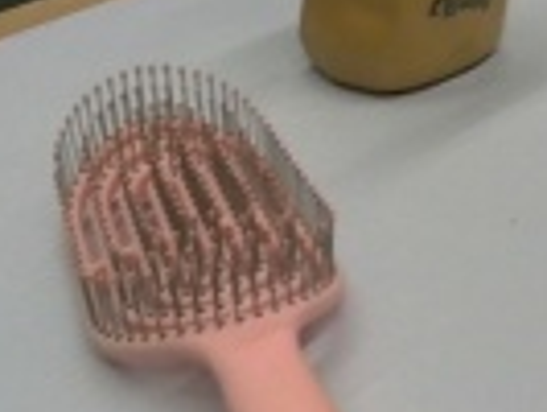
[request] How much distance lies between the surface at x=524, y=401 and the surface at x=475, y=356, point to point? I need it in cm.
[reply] Approximately 1.9 cm.
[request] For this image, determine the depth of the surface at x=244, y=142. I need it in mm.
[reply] Approximately 278 mm.
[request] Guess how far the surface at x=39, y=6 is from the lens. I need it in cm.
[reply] Approximately 52.3 cm.
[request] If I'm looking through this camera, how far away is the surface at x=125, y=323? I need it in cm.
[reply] Approximately 22.3 cm.
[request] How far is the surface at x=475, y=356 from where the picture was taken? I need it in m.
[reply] Approximately 0.224 m.
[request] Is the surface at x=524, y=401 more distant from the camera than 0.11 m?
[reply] Yes.
